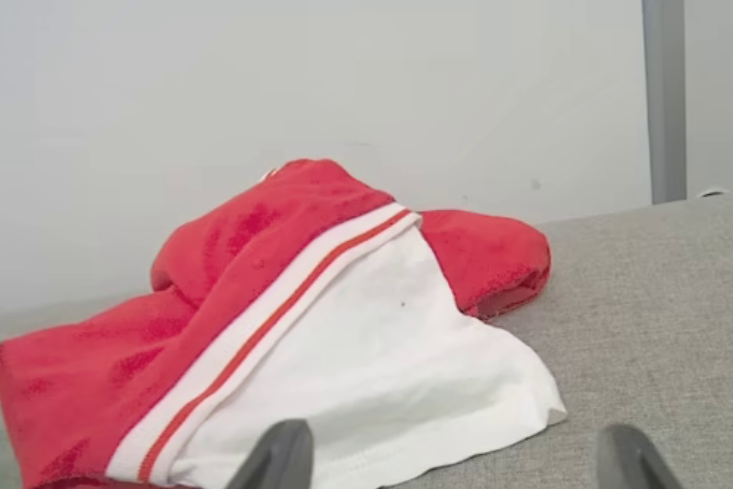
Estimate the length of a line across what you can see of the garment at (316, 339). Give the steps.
Real span ≈ 22.8 cm
Edge pixels: (21, 468), (543, 241)
Apparent span = √((543 − 21)² + (468 − 241)²) = 569 px
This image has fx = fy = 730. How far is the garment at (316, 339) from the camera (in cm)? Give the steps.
Depth = focal length × real span ÷ apparent span = 730 × 22.8 ÷ 569 = 29.3 cm
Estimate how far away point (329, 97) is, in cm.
61.5
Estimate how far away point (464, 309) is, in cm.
31.7
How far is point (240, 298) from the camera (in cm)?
27.2
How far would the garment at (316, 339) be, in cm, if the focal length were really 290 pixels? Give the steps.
Depth = focal length × real span ÷ apparent span = 290 × 22.8 ÷ 569 = 11.6 cm
